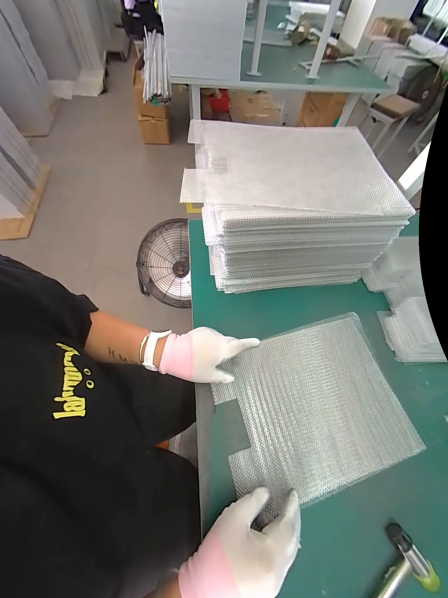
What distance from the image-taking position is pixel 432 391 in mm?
404

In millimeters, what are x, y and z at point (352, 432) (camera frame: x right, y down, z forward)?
(221, 230, 360)

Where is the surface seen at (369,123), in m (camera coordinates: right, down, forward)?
(1.114, -1.341, 1.592)

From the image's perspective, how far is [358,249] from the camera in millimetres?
416

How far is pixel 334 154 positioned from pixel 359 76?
124.1 centimetres

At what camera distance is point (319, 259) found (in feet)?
1.398

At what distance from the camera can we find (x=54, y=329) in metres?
0.267

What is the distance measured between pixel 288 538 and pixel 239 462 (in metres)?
0.101

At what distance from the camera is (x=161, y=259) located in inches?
39.97

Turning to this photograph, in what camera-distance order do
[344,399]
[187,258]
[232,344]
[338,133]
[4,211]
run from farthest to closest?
[4,211], [187,258], [338,133], [344,399], [232,344]

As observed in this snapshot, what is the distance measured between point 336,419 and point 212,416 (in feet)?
0.723

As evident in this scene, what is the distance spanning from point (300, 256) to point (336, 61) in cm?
158.5

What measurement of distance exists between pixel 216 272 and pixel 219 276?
0.034 feet

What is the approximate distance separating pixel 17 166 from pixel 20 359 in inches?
77.41

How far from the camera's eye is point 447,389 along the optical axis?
1.337ft

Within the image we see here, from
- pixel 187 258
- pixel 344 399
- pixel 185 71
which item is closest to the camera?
pixel 344 399

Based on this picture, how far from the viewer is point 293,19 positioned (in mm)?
1404

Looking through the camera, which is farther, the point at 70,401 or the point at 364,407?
the point at 364,407

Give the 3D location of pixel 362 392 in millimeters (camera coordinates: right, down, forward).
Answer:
(257, 174, 388)

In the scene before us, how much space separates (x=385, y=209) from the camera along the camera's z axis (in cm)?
35.0

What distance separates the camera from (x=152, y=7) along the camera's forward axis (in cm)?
153.1

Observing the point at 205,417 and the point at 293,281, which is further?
the point at 293,281
